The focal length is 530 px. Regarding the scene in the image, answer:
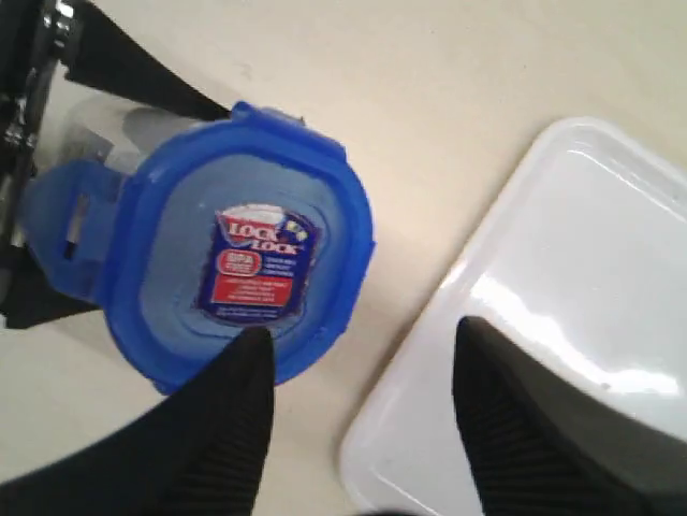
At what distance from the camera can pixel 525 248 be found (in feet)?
1.030

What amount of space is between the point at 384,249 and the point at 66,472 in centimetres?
25.9

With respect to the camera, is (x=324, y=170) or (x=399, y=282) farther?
(x=399, y=282)

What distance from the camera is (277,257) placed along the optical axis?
15.5 centimetres

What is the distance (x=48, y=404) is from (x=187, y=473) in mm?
294

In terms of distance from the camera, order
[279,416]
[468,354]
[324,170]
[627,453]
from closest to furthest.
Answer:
1. [627,453]
2. [468,354]
3. [324,170]
4. [279,416]

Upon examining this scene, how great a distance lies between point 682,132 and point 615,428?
1.028ft

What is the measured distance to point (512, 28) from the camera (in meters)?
0.317

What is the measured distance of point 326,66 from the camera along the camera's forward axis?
31.1 cm

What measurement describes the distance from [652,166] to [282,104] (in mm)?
220

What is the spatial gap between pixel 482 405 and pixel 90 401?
27.6cm

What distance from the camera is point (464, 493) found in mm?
314

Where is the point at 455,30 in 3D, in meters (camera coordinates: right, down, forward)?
(0.067, -0.123, 0.315)

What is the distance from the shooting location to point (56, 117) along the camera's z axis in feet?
0.995

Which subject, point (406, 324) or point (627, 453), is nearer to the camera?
point (627, 453)

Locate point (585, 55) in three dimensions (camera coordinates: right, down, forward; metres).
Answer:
(0.145, -0.109, 0.319)

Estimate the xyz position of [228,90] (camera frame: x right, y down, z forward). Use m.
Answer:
(-0.066, -0.086, 0.308)

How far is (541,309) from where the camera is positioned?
12.37 inches

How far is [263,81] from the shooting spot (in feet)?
1.014

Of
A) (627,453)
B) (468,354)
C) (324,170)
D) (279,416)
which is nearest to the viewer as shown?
(627,453)

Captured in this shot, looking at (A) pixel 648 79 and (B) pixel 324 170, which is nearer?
(B) pixel 324 170

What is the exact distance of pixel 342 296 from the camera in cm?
17.3

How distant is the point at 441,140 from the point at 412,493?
209 millimetres
